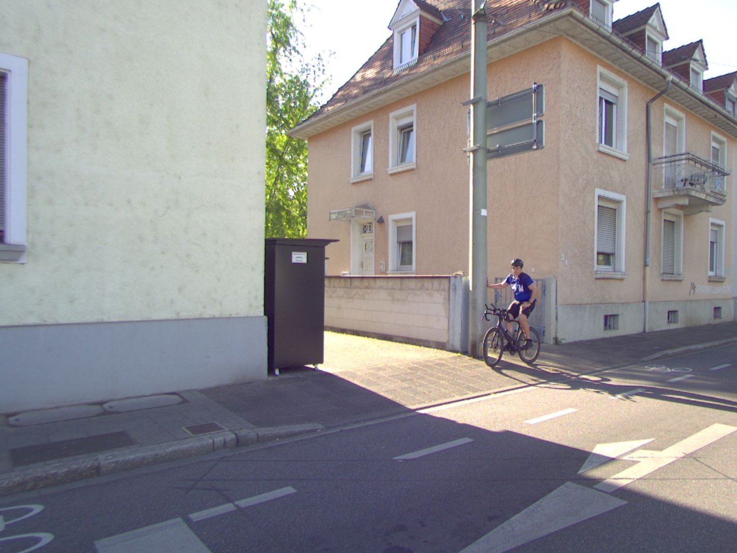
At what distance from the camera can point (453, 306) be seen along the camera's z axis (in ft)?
32.7

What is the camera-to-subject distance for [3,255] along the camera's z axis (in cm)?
544

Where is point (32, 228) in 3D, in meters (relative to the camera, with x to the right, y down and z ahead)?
(-3.63, -0.50, 5.66)

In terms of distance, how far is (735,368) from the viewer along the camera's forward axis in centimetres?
900

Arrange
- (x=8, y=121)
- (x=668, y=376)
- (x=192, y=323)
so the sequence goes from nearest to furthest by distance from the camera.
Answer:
1. (x=8, y=121)
2. (x=192, y=323)
3. (x=668, y=376)

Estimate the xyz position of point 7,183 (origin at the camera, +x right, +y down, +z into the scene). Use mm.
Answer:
(-3806, -947, 5550)

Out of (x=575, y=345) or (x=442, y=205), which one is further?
(x=442, y=205)

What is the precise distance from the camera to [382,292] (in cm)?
1179

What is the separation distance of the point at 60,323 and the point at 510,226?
10.4 meters

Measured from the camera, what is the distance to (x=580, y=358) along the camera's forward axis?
390 inches

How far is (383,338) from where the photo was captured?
1144 centimetres

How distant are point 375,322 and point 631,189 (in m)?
8.31

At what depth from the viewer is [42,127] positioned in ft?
18.7

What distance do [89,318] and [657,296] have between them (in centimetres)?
1522

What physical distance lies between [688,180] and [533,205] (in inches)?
292

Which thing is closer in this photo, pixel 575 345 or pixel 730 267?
pixel 575 345

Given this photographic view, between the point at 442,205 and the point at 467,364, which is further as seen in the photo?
the point at 442,205

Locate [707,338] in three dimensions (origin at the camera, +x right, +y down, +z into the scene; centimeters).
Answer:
(897, 158, 1302)

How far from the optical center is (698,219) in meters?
17.1

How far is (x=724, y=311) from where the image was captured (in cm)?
1891

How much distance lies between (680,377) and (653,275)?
794cm

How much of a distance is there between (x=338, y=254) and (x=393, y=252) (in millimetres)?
3176

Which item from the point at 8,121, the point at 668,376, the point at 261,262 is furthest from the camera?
the point at 668,376
